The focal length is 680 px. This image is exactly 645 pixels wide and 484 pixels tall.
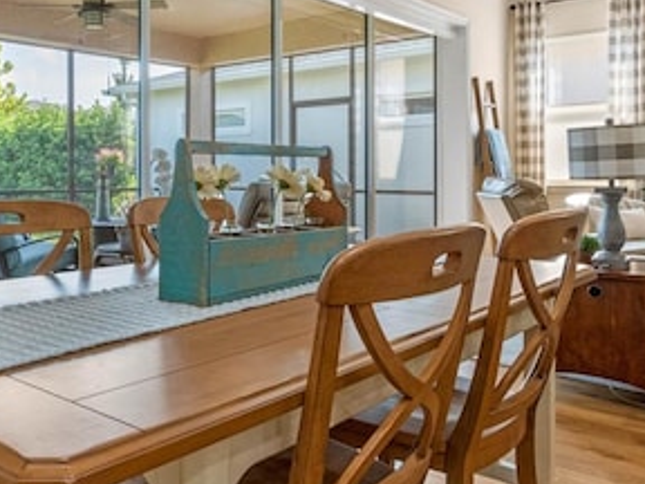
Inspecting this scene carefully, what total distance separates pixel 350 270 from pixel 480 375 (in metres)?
0.65

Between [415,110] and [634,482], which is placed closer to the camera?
[634,482]

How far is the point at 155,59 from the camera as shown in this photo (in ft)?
11.1

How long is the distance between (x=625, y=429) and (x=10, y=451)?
2764 mm

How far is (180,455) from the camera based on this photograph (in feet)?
2.46

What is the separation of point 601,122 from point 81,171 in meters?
4.87

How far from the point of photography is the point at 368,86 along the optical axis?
5.11 m

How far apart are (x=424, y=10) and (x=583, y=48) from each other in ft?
6.22

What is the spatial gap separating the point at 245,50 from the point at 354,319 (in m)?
3.49

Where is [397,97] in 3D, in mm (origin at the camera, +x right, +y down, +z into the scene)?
(580, -1190, 5649)

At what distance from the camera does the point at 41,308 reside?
1319 millimetres

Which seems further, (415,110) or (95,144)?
(415,110)

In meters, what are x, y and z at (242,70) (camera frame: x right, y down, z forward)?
(-0.50, -1.06, 4.11)

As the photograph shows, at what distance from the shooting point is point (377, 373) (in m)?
1.12

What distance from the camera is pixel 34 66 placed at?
2.85 m

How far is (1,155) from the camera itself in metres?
2.68

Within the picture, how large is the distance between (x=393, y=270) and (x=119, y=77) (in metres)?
2.63

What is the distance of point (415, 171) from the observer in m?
6.01

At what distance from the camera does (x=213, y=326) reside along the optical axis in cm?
124

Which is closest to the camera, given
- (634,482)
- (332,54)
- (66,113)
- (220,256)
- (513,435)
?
(220,256)

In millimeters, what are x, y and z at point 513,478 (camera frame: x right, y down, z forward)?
(454, 576, 1881)

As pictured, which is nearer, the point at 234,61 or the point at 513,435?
the point at 513,435

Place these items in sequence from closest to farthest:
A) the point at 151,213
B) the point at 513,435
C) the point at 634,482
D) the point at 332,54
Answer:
the point at 513,435 < the point at 151,213 < the point at 634,482 < the point at 332,54
